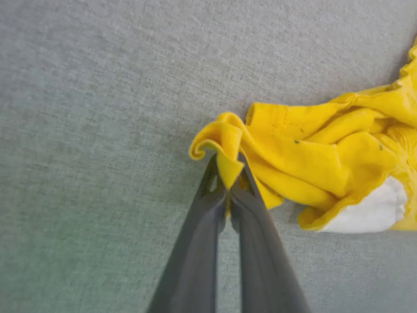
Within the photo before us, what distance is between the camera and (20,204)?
88 mm

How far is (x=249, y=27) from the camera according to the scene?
0.12 metres

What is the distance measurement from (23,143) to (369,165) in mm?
171

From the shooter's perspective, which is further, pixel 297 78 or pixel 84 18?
pixel 297 78

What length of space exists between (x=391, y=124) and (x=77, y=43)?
20.7cm

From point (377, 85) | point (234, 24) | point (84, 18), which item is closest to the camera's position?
point (84, 18)

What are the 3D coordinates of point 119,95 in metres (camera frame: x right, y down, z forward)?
(-0.036, -0.025, 0.098)

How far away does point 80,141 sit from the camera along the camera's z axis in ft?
0.31

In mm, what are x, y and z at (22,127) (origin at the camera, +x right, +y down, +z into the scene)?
(-65, -10, 85)

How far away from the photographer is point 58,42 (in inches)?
3.43

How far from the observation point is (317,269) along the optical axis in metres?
0.16

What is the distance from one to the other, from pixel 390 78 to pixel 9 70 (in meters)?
0.24

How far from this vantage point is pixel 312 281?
0.522 feet

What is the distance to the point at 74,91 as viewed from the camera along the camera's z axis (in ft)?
0.30

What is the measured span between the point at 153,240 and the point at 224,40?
100 mm

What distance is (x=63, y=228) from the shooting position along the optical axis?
0.310 ft
